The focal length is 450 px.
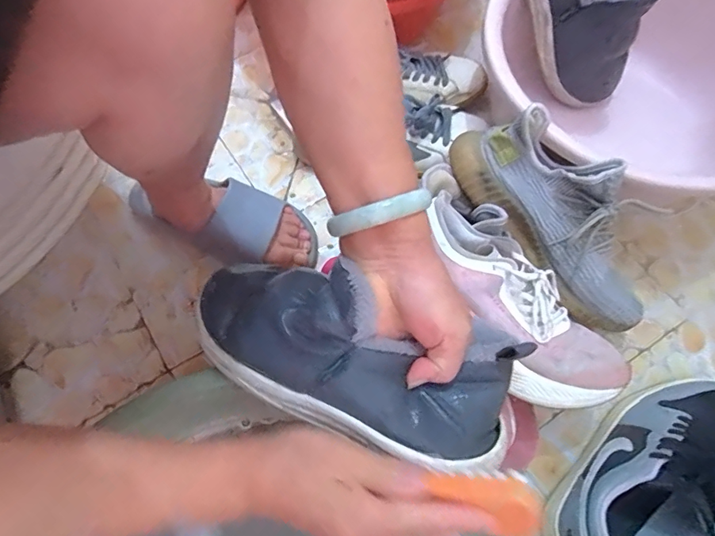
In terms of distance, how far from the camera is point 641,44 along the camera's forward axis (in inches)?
26.93

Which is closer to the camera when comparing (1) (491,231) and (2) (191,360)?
(1) (491,231)

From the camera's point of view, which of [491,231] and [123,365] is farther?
[123,365]

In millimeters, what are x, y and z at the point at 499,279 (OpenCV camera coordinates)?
(136, 12, 441)

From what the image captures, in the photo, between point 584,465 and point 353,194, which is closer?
point 353,194

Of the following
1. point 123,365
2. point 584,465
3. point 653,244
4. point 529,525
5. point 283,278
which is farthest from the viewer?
point 653,244

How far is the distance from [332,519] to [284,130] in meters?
0.554

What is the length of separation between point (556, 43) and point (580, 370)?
42.5 centimetres

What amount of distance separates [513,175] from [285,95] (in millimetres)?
310

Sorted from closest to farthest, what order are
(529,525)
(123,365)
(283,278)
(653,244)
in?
(529,525) < (283,278) < (123,365) < (653,244)

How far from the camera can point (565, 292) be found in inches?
20.50

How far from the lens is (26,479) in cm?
23.7

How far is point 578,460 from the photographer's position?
0.493m

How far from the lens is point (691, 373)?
56.2 cm

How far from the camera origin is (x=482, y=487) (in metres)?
0.273

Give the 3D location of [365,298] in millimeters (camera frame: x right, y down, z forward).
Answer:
(5, 20, 296)

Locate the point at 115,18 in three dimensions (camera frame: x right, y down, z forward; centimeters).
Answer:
(-10.5, -10.8, 19.2)

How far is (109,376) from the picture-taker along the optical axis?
0.529m

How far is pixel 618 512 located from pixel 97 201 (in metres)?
0.708

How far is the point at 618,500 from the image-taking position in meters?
0.422

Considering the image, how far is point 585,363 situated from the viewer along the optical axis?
17.28 inches

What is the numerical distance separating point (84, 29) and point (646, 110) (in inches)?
30.53

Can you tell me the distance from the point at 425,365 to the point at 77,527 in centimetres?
23.6
